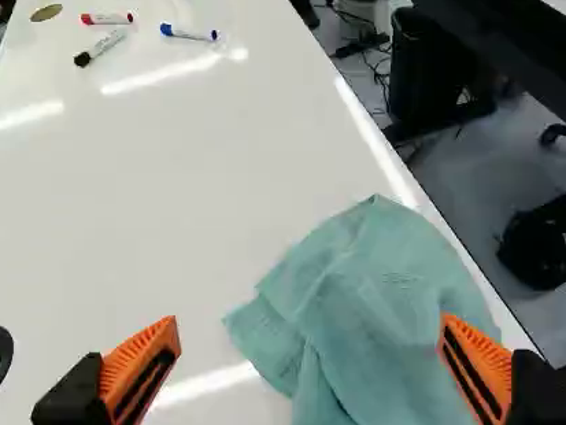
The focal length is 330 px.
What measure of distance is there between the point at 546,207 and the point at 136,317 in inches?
43.79

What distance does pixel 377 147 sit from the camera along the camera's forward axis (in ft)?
1.333

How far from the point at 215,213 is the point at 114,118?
0.268 m

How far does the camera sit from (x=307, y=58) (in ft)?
1.801

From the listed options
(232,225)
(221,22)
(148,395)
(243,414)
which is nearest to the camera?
(148,395)

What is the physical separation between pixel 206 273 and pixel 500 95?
5.784ft

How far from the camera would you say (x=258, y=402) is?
237mm

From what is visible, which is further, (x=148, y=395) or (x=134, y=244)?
(x=134, y=244)

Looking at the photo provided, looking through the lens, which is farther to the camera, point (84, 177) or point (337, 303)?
point (84, 177)

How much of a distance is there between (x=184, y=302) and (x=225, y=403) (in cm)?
10.2

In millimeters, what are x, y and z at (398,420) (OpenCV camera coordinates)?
(75, 135, 194)

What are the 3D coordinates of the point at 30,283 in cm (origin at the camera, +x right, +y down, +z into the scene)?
(-26.3, 7.5, 35.0)

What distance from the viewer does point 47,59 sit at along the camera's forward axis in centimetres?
67.8

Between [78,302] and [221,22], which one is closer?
[78,302]

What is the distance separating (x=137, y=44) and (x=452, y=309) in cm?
69.9

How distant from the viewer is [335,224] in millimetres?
318

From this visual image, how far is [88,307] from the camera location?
0.319m

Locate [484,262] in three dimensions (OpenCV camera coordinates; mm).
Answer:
(713, 176, 1096)

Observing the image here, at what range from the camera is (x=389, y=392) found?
19.5 centimetres

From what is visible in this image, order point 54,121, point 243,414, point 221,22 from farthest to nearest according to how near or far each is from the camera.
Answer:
point 221,22 > point 54,121 > point 243,414

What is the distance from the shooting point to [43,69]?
656 mm

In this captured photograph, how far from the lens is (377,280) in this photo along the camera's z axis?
0.673 ft

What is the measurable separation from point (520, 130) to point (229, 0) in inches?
53.87
